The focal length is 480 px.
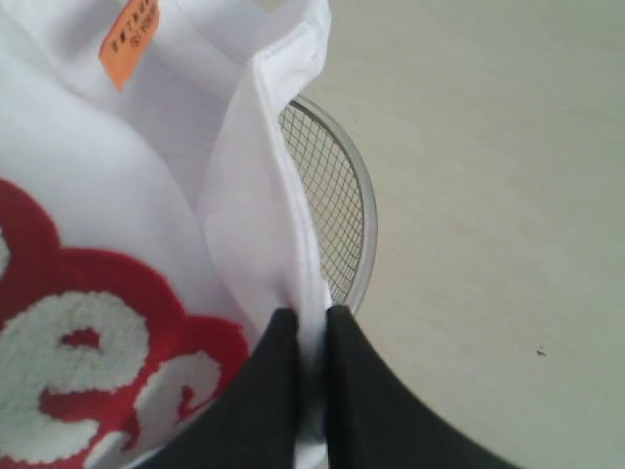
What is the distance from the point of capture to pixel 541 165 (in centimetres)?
29.9

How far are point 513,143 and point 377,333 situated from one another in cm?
15.3

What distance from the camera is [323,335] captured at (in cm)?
10.1

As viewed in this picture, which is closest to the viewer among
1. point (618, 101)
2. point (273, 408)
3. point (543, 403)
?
point (273, 408)

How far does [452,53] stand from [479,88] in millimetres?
40

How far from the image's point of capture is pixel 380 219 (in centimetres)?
29.5

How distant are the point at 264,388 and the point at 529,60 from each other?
0.340 meters

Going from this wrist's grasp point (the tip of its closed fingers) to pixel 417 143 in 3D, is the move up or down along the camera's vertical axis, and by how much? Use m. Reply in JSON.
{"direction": "up", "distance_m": 0.081}

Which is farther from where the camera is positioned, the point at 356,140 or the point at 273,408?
the point at 356,140

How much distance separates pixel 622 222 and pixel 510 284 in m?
0.075

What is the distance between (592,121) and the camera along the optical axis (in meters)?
0.310

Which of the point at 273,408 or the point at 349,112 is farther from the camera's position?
the point at 349,112

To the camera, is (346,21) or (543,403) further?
(346,21)

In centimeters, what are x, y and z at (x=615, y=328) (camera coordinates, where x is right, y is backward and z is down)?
(15.3, -24.4, 5.8)

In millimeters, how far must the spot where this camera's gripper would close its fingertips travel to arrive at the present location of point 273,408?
46

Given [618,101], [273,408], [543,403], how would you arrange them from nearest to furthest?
[273,408] < [543,403] < [618,101]

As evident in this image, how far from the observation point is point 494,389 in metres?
0.237

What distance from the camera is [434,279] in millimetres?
270

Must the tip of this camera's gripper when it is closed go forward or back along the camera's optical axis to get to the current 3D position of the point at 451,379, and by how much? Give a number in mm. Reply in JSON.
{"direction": "forward", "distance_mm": 122}

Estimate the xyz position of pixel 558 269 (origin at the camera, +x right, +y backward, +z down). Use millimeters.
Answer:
(134, -264, 30)

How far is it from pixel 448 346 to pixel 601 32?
260 mm

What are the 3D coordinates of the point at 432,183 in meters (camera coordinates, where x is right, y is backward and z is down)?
(0.076, -0.303, -0.019)

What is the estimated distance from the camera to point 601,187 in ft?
0.935

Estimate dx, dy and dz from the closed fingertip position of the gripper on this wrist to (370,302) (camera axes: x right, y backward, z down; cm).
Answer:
(3.2, -14.8, 1.6)

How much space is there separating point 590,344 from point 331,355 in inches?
8.01

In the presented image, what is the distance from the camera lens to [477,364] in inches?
9.60

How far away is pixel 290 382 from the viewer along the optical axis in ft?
0.277
